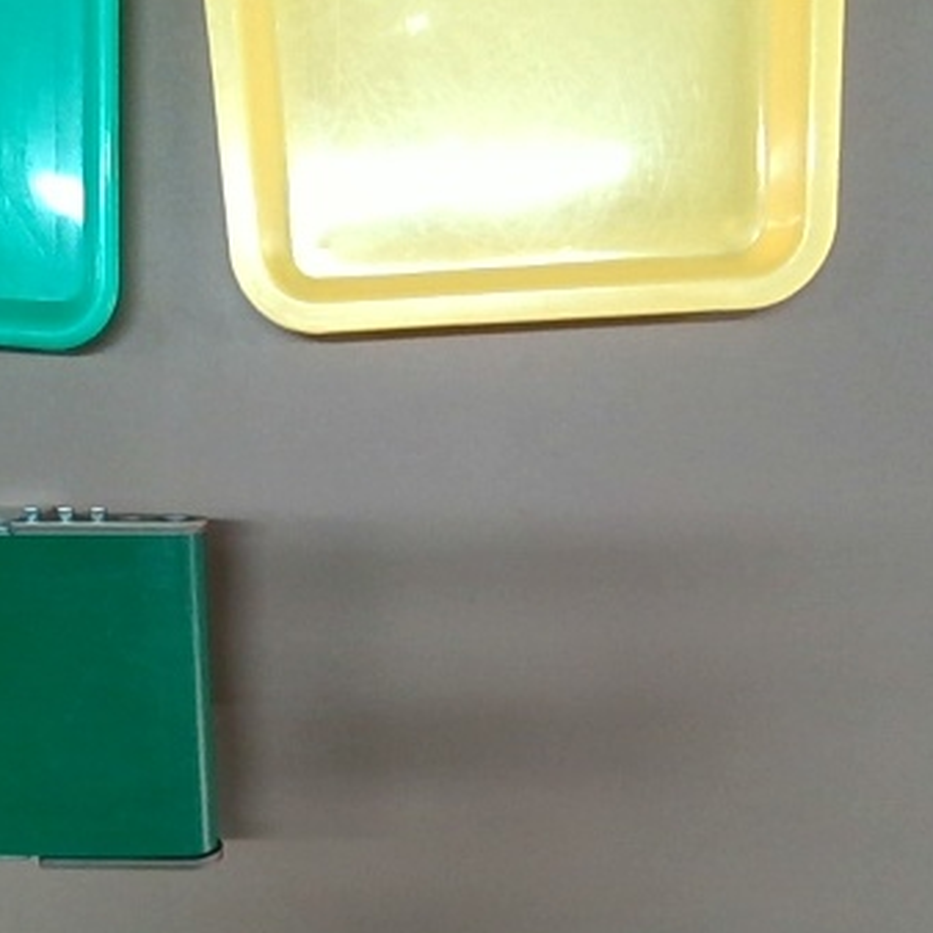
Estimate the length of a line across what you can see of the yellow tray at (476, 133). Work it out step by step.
Actual size ~ 26.5 cm
Edges: (222, 140), (837, 140)
Size in the image = 837 - 222 = 615 px
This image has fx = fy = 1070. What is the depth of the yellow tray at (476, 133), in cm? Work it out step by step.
Depth = focal length * actual size / size in the image = 1070 * 26.5 / 615 = 46.1 cm
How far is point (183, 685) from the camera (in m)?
0.471
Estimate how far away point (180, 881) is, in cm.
56.7
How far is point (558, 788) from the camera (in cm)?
55.2
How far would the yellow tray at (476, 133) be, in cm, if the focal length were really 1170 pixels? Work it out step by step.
Depth = focal length * actual size / size in the image = 1170 * 26.5 / 615 = 50.4 cm
